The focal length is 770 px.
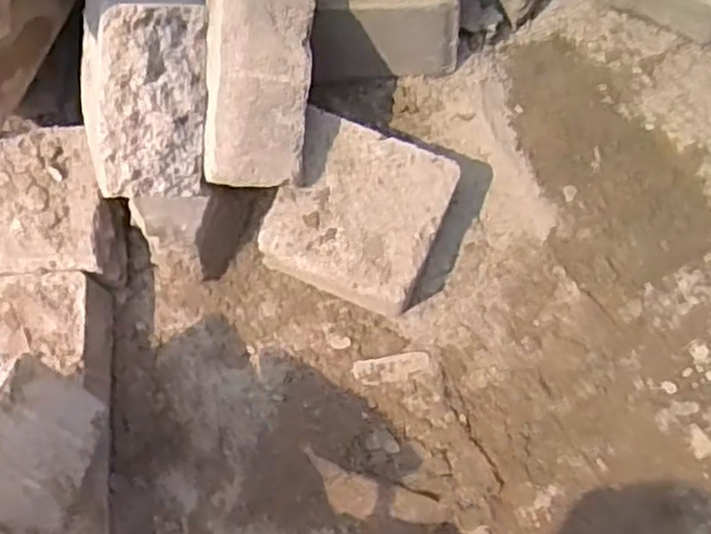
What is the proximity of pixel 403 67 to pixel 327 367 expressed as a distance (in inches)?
9.14

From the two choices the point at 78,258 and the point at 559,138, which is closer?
the point at 78,258

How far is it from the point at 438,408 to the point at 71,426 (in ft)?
0.780

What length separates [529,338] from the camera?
21.15 inches

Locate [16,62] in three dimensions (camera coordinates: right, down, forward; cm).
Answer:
(-22.6, -13.6, 51.1)

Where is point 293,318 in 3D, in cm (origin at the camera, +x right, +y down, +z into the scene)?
(-4.5, 3.7, 55.3)

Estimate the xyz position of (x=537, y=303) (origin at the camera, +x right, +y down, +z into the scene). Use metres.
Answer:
(0.130, 0.026, 0.545)

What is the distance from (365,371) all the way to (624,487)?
0.613 ft

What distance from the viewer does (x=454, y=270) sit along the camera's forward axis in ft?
1.816

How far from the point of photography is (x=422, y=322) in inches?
21.50

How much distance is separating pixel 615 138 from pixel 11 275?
44.2 cm

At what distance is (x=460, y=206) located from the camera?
56.2 cm

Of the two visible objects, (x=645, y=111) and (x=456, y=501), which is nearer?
(x=456, y=501)

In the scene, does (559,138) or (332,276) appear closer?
(332,276)

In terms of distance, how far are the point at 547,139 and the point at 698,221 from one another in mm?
122

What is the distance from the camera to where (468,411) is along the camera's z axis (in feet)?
1.728

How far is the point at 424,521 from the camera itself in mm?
506

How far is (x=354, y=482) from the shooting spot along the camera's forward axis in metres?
0.519

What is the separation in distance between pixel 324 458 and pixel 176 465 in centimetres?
10.3

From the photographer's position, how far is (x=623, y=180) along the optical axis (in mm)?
563

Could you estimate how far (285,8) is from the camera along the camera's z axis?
46.5 cm
